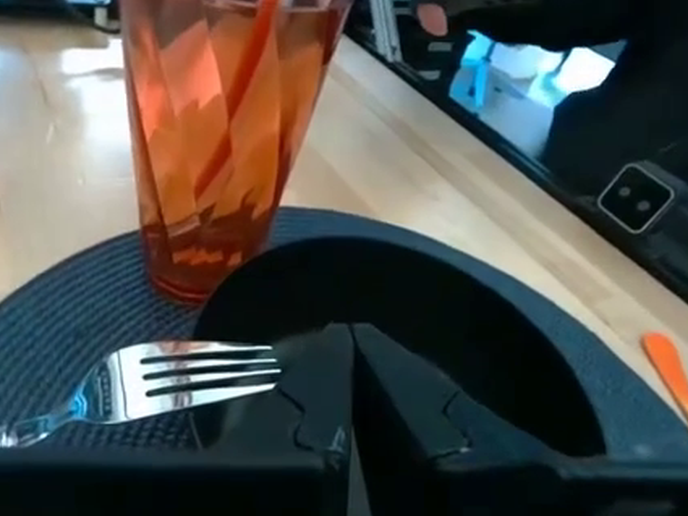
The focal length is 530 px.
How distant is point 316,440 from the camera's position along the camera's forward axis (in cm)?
6.1

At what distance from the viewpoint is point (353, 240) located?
0.268 meters

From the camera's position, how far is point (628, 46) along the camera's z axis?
50.2cm

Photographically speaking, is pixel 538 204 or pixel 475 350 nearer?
pixel 475 350

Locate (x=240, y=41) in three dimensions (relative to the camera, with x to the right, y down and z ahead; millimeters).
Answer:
(-35, -74, 175)

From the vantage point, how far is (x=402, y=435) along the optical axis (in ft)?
0.213

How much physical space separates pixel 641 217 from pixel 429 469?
45.5cm

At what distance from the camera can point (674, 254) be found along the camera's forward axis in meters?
0.441

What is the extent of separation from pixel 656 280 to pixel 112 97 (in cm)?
46.8

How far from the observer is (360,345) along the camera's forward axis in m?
0.095

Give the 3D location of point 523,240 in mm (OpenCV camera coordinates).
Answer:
(140, -14, 432)

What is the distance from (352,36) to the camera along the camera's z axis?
689 mm

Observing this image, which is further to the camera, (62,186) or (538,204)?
(538,204)

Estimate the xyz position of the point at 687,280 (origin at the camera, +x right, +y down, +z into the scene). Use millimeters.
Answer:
(264, 18, 436)

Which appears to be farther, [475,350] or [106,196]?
[106,196]

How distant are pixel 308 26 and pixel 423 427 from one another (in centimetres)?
15.7

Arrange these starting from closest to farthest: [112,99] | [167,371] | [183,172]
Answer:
[167,371] → [183,172] → [112,99]

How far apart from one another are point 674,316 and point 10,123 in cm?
50.8

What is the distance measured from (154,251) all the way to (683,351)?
0.360 metres

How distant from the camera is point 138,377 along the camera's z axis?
16.8cm

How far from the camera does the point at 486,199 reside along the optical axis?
46.2 cm

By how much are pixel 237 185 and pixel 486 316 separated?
139 millimetres

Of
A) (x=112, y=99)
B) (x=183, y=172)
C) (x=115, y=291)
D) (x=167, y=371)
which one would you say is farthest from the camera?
(x=112, y=99)
